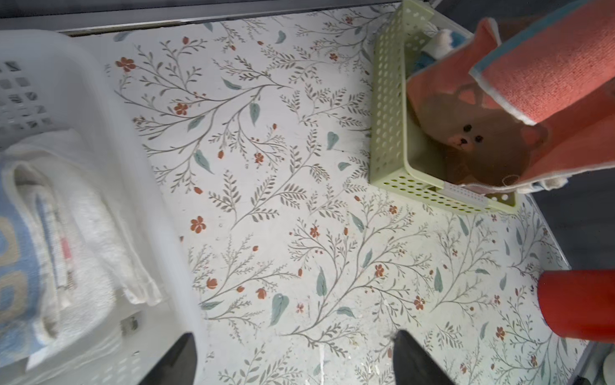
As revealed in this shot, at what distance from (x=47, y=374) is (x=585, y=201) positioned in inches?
33.80

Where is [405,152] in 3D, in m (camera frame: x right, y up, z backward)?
(0.119, 0.046, -0.350)

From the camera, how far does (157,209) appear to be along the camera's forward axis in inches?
7.83

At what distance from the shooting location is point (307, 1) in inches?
18.80

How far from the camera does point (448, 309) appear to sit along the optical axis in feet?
1.40

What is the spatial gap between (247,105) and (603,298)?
58.8 centimetres

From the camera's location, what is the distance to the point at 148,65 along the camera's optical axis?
32.3 centimetres

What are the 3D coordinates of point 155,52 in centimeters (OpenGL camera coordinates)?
(-18.7, 16.0, -33.1)

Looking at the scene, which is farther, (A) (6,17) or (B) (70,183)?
(A) (6,17)

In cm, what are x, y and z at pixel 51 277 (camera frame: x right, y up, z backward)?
(-19.6, -6.0, -20.5)

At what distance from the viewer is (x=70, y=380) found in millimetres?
227

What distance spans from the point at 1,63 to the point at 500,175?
1.630ft

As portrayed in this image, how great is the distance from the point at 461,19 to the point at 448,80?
0.42m

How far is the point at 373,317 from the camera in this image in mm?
368

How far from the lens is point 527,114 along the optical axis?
24.9cm

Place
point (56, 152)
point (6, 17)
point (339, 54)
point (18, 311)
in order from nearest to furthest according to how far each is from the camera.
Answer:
point (18, 311) < point (56, 152) < point (6, 17) < point (339, 54)

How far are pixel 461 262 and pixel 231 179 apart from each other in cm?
37.9

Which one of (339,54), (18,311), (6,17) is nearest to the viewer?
(18,311)

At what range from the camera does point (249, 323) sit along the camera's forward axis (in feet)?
0.99

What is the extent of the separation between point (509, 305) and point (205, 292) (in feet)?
1.59

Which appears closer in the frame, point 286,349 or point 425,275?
point 286,349

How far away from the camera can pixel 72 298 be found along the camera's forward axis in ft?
0.70
